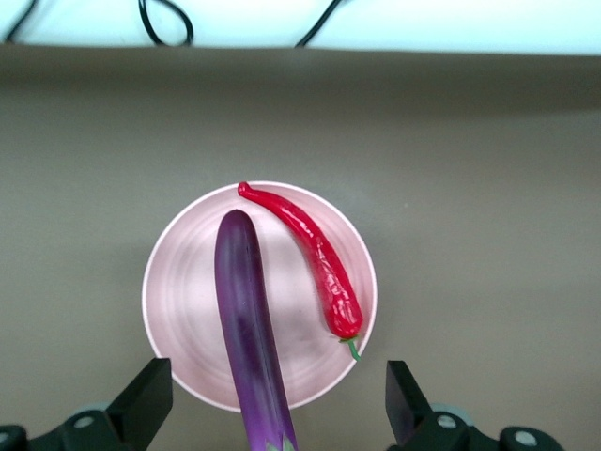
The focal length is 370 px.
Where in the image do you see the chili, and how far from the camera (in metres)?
(315,258), 0.326 metres

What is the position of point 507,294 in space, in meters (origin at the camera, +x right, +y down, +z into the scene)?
(0.203, 0.065, 0.360)

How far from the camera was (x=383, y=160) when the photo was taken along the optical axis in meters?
0.348

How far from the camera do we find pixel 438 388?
1.159 ft

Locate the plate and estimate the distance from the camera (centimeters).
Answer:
(183,283), 31.9 centimeters

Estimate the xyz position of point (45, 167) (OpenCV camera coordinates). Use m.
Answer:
(-0.227, -0.054, 0.317)

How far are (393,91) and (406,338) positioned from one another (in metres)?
0.239

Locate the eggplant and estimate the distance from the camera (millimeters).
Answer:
(246, 311), 278 millimeters

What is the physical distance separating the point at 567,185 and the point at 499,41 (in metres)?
0.161

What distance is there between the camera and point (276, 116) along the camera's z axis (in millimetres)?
340

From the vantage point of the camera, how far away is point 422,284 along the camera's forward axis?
0.351 meters

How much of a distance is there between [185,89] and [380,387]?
0.334 metres

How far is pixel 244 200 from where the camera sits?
0.324 metres

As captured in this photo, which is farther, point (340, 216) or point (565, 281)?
point (565, 281)

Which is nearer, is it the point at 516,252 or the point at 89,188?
the point at 89,188

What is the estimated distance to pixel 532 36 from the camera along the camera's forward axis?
363 millimetres

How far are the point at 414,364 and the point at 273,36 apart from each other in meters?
0.341

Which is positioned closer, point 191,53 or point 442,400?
point 191,53

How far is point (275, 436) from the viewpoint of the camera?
0.270m

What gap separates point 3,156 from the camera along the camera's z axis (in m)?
0.315
